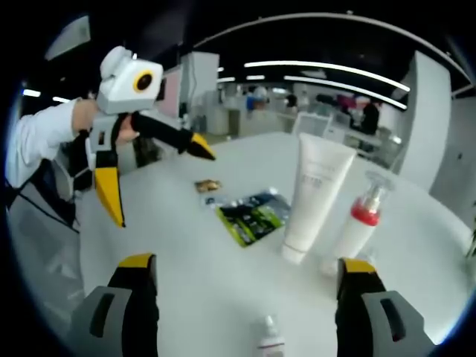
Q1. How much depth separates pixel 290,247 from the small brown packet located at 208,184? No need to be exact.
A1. The gap is 19 centimeters.

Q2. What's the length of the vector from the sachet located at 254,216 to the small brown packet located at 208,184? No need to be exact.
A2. Just about 16 centimeters.

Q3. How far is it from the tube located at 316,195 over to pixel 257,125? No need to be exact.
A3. Straight line: 274 centimeters.

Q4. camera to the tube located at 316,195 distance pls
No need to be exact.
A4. About 16 centimeters.

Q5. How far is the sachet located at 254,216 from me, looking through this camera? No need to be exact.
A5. 31 centimeters from the camera.

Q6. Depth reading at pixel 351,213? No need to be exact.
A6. It's 15 centimeters away.

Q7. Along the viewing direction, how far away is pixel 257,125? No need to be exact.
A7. About 267 centimeters.

